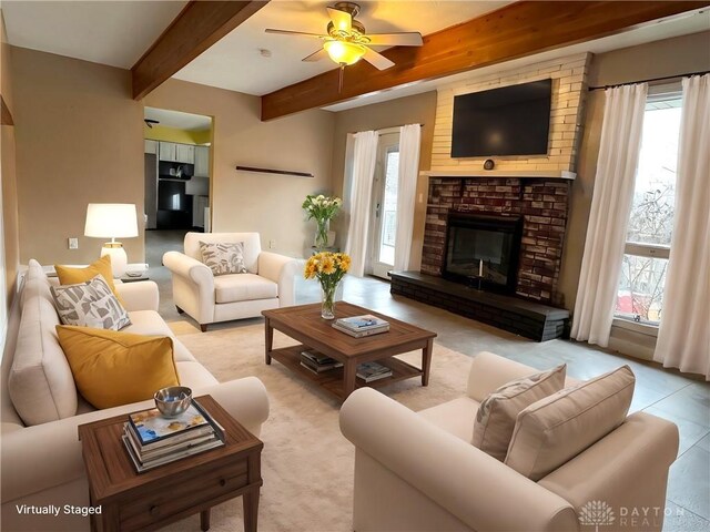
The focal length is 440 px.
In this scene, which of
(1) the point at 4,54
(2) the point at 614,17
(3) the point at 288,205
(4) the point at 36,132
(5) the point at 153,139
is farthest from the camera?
(5) the point at 153,139

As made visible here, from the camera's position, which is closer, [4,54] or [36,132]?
[4,54]

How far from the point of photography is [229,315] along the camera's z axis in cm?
401

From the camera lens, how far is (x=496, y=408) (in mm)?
1305

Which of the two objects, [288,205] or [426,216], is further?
[288,205]

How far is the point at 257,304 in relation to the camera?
13.7 ft

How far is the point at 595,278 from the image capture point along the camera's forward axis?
4.13m

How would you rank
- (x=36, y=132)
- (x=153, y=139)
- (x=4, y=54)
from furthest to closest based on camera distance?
(x=153, y=139) → (x=36, y=132) → (x=4, y=54)

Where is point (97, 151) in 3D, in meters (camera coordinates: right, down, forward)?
(-3.14, -1.40, 5.31)

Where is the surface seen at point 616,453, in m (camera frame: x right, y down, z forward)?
(0.77, 0.55, 1.28)

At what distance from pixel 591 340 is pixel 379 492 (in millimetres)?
3465

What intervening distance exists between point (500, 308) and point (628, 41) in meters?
2.64

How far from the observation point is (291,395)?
2.82 metres

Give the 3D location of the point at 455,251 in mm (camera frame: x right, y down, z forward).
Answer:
(1263, -188, 5484)

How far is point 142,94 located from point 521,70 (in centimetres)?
431

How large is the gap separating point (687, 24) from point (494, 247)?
2522mm

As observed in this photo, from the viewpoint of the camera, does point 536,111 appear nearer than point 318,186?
Yes

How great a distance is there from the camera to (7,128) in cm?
364

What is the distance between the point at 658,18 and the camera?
2.44 metres

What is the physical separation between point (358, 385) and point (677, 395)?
2.31 meters

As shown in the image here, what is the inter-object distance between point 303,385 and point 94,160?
4.22 meters

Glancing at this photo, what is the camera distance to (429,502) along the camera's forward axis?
1270mm

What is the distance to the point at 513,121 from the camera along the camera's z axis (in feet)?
15.4
